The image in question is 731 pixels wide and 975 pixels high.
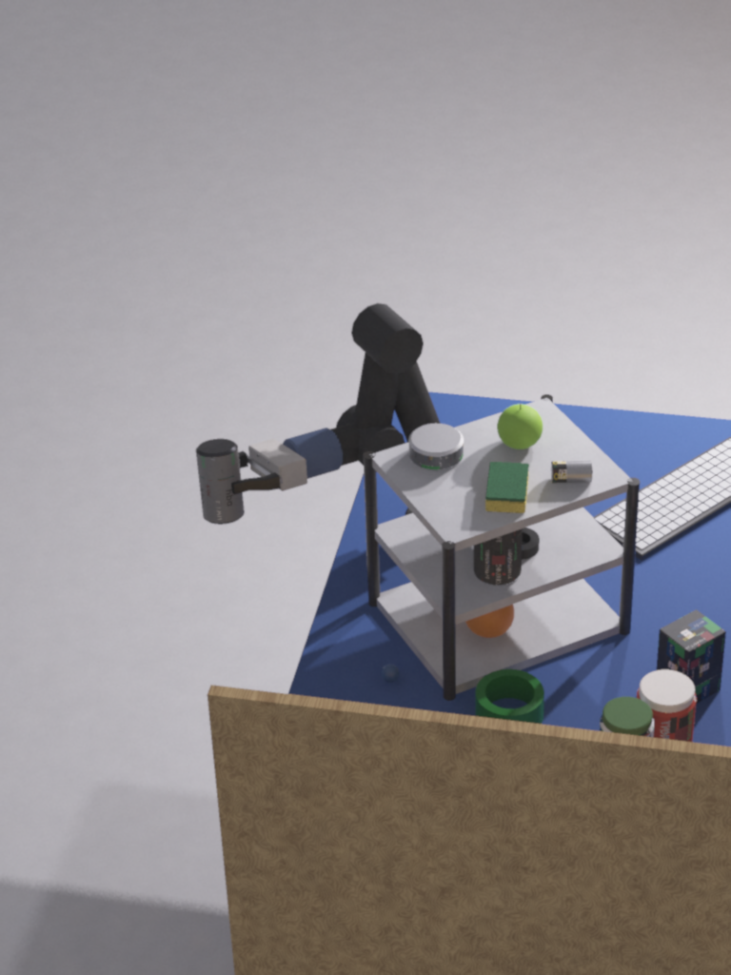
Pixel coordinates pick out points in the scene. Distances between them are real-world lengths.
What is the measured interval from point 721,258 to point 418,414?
2770mm

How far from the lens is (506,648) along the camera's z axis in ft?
11.11

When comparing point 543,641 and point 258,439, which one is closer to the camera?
point 543,641

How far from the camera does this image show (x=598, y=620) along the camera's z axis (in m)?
3.44

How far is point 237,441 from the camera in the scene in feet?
17.63

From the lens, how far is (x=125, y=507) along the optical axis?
5.17 m

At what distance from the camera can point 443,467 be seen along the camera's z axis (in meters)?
3.28

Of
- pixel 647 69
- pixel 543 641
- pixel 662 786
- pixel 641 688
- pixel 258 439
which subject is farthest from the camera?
pixel 647 69

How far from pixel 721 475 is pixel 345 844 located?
1.12 metres

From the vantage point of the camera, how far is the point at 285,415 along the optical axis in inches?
214.86

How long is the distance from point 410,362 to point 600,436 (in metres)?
0.62

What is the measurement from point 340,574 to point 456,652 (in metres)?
0.29

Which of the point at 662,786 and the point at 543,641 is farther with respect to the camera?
the point at 543,641

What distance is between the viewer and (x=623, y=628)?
3.42m

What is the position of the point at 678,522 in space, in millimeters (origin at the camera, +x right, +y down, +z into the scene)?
(533, 59, 3633)

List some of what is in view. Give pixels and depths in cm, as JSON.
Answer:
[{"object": "box", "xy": [694, 651], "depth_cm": 322.0}]

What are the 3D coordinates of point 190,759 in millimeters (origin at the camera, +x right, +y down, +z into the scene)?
(-366, 570, 4466)

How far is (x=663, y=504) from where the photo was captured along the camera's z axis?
3674 millimetres
